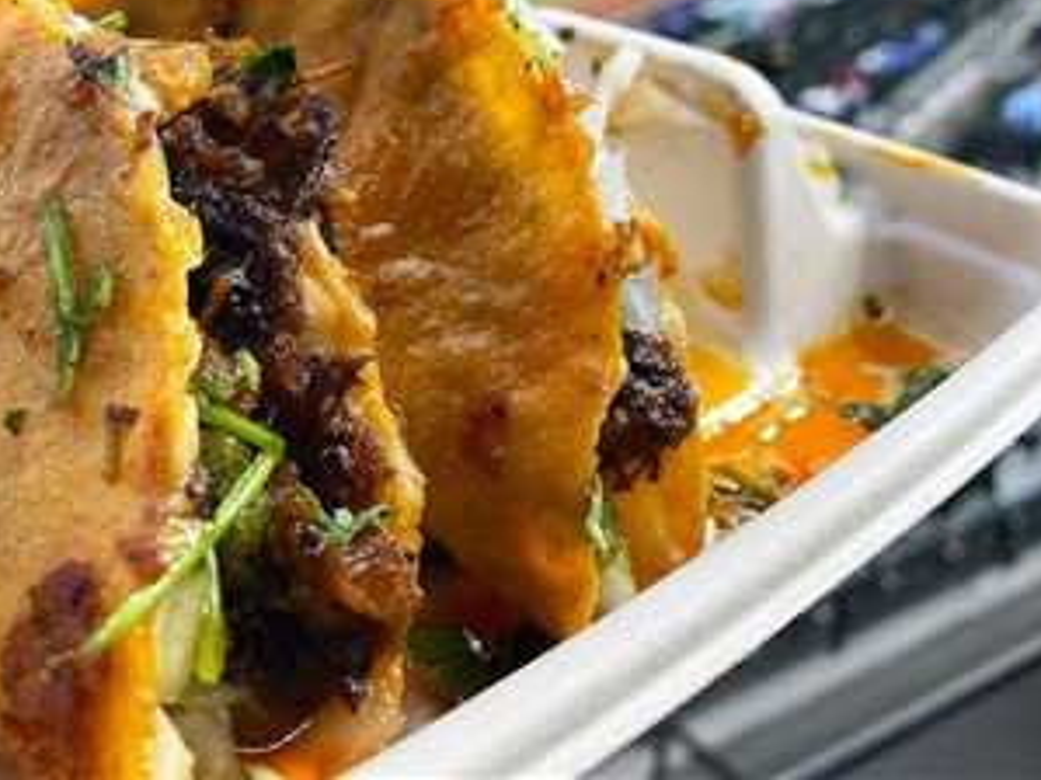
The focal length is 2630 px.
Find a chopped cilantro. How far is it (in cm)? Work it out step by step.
Pixel: (186, 555)
Opposite edges: (92, 652), (276, 457)
Size in pixels = sqrt((276 - 92)^2 + (652 - 457)^2) = 268 px
Real size ≈ 3.0 cm
Distance = focal length * real size / size in pixels = 2630 * 3.0 / 268 = 29.4 cm
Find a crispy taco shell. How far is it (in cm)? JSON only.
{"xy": [426, 207], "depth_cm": 36.3}
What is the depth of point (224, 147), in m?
0.328
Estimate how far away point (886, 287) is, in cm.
47.2
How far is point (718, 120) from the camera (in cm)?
47.8
